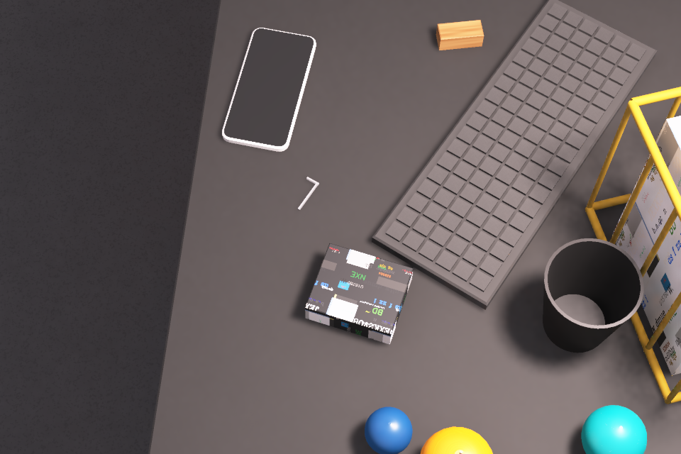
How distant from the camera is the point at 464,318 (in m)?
1.11

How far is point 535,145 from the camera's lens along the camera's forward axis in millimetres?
1188

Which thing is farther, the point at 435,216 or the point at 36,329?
the point at 36,329

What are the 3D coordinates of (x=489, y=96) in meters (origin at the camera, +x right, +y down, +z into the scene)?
(0.154, -0.136, 1.212)

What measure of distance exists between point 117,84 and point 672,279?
1.28 metres

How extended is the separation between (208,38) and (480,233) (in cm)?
111.0

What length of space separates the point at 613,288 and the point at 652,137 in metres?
0.17

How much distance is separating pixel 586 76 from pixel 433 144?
0.590 feet

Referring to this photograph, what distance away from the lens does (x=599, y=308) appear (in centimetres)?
111.6

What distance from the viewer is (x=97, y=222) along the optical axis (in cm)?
194.6

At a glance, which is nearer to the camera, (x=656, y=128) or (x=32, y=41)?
(x=656, y=128)

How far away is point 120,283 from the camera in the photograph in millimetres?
1895

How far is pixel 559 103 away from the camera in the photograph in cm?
120.9

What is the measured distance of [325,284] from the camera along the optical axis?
1100 millimetres

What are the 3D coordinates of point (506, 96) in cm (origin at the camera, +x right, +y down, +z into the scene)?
(17.2, -13.5, 121.5)

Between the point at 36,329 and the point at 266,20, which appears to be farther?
the point at 36,329

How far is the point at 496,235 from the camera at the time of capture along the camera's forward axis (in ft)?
3.73

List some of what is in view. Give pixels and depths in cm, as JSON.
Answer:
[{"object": "hex key", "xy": [310, 192], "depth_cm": 117.4}, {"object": "phone", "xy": [269, 89], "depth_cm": 122.4}]
